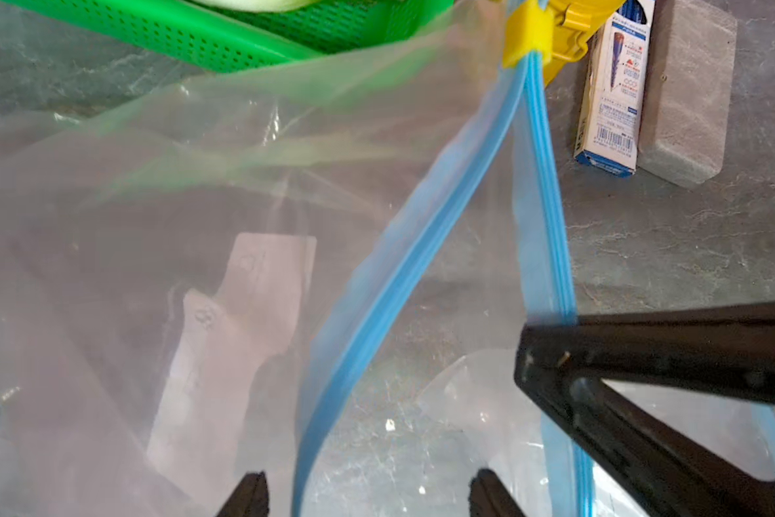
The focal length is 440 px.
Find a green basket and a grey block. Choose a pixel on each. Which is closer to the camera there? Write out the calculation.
Green basket: at (130, 12), depth ≈ 23.0 cm
Grey block: at (694, 31), depth ≈ 39.1 cm
Depths: 23.0 < 39.1
Closer to the camera: green basket
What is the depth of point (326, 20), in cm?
35.4
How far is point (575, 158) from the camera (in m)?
0.374
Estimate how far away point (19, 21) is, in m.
0.314
